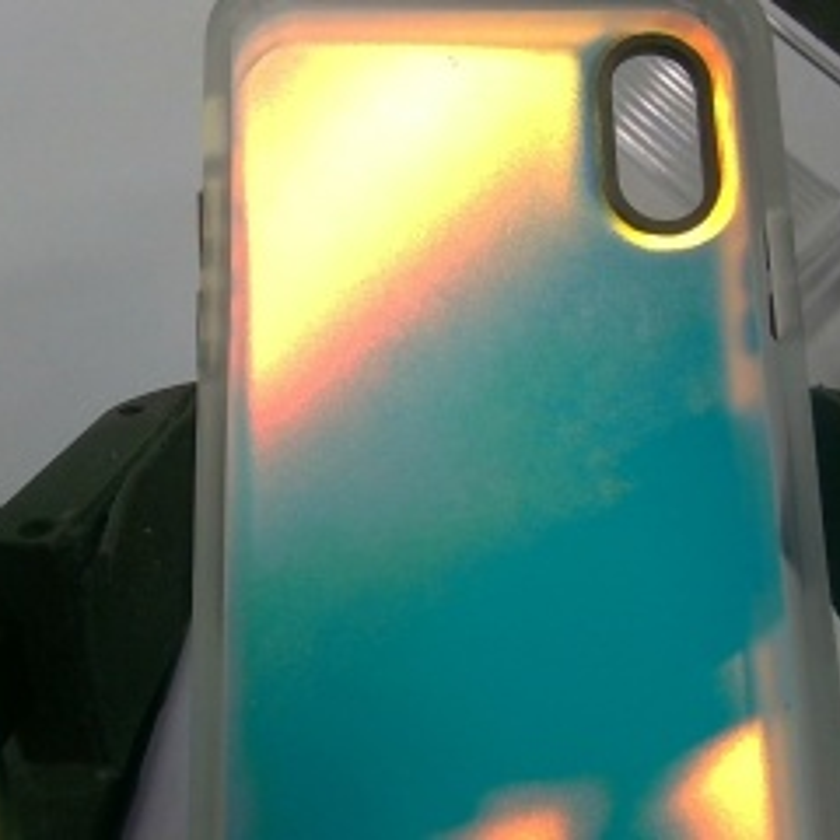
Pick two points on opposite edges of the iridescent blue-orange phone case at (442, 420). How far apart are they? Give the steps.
True span ≈ 6.7 cm
Edge pixels: (197, 420), (810, 420)
Span in the image = 810 - 197 = 613 px
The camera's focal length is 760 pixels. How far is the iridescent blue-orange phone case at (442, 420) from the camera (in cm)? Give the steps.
Distance = focal length · true span / span in the image = 760 · 6.7 / 613 = 8.3 cm
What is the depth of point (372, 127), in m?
0.08
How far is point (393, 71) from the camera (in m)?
0.09
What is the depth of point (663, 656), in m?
0.08
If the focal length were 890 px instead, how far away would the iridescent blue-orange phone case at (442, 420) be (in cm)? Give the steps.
Distance = focal length · true span / span in the image = 890 · 6.7 / 613 = 9.7 cm
